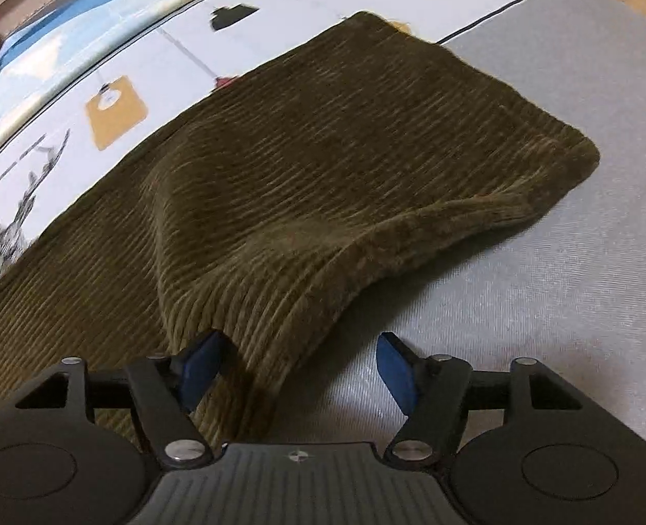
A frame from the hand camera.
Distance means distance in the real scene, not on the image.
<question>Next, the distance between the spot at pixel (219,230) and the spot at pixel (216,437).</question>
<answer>~10.3 centimetres</answer>
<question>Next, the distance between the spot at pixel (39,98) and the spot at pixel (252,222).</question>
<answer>~43.2 centimetres</answer>
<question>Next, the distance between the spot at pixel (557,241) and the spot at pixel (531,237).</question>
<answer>~1.6 centimetres</answer>
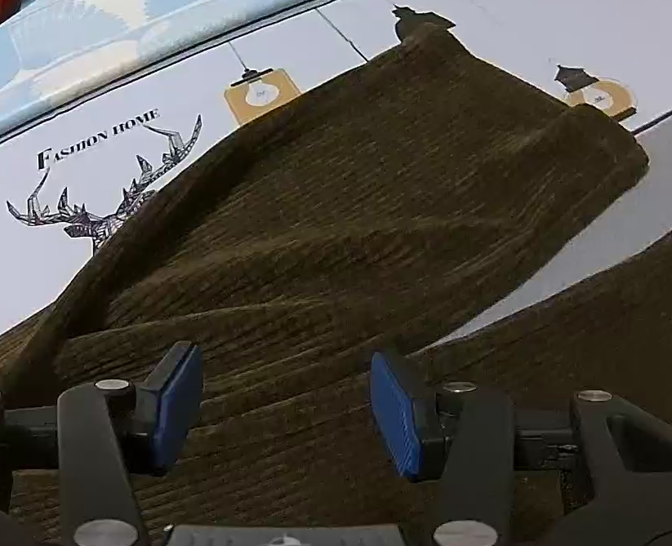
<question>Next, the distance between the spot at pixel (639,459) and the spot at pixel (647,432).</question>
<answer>~0.4 centimetres</answer>
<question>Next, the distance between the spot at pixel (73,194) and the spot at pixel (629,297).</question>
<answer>~41.9 centimetres</answer>
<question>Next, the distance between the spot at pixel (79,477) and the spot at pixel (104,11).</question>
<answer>~72.5 centimetres</answer>
